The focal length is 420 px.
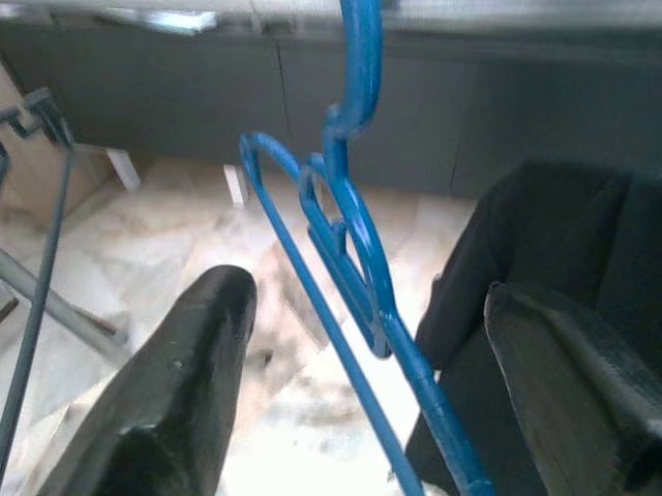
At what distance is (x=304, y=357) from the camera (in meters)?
0.93

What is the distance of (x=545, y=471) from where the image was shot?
2.88 inches

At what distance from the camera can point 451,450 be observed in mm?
107

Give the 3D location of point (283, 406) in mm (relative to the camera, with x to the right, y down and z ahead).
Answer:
(-103, 323, 858)

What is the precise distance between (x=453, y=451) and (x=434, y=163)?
2.755 ft

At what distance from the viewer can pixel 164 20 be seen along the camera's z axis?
84.2 centimetres

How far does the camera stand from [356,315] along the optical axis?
15.2 centimetres

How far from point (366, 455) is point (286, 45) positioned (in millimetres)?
804

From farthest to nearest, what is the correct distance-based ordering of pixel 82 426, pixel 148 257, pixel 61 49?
pixel 148 257
pixel 61 49
pixel 82 426

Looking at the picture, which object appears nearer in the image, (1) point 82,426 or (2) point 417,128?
(1) point 82,426

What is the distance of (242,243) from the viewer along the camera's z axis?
118.9cm

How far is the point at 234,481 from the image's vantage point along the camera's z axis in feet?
2.52

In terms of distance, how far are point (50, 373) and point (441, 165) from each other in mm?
981

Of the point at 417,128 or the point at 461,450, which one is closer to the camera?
the point at 461,450

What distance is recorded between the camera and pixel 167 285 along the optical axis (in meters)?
1.09

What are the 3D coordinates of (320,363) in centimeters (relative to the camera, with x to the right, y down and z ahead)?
(-3.0, 25.1, 92.1)

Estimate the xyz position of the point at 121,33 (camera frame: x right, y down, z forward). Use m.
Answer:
(-0.458, -0.468, 0.892)

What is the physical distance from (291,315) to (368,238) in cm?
91.4

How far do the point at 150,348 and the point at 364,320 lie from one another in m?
0.09

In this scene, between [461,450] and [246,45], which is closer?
[461,450]

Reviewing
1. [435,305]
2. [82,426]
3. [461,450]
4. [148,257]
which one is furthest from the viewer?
[148,257]

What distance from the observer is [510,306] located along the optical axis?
89 millimetres

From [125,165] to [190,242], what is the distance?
0.36m
